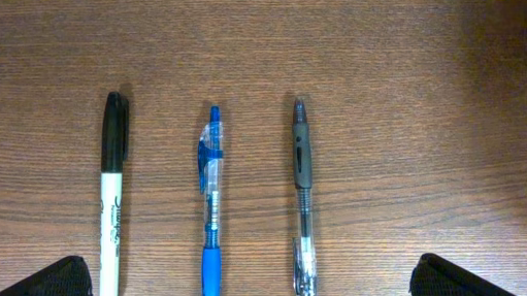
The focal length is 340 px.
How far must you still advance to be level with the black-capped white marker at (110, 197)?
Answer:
Roughly 101 mm.
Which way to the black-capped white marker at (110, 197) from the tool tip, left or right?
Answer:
Left.
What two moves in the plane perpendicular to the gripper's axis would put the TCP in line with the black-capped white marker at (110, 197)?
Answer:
88 mm left / 42 mm down.
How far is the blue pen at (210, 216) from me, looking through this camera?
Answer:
Roughly 208 mm.
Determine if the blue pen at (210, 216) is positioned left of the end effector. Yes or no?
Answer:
Yes.
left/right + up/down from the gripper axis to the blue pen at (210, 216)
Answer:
27 mm left / 54 mm down.
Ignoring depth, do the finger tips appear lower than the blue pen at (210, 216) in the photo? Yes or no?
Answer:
Yes.
